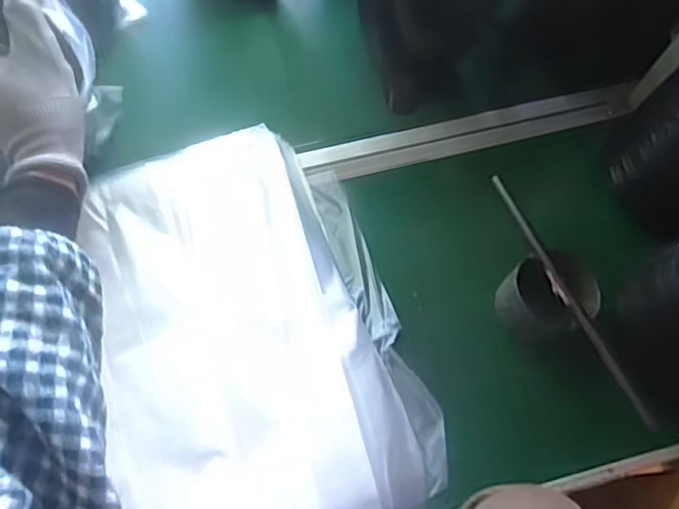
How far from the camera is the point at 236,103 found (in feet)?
2.355

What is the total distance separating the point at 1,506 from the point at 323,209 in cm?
40.5

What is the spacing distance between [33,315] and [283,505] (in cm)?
26.2

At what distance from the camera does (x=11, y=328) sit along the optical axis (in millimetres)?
310

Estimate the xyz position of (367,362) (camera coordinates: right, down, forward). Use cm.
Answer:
(2.2, 9.5, 55.1)

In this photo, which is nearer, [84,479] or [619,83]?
[84,479]

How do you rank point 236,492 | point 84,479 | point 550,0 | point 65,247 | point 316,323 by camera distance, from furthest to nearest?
point 550,0, point 316,323, point 236,492, point 65,247, point 84,479

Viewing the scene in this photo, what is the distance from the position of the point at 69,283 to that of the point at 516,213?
0.393 m

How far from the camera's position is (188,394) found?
1.732ft

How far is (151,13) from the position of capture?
2.396 ft

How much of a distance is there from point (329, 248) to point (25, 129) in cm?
30.3

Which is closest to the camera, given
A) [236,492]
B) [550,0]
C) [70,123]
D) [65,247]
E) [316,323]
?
[65,247]

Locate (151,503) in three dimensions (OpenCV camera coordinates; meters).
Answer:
(-0.153, 0.199, 0.488)

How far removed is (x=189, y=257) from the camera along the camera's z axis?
22.80 inches

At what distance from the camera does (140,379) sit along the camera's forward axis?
1.743 feet

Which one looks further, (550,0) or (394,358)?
(550,0)

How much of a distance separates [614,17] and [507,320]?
36.2 centimetres

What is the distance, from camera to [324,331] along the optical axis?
21.46 inches

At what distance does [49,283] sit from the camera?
32.7 centimetres

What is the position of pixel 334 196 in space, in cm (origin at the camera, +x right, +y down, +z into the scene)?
(-0.8, -6.1, 62.8)

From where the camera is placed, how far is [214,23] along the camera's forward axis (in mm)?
701

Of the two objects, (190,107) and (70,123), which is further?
(190,107)

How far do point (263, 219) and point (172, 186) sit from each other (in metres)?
0.101
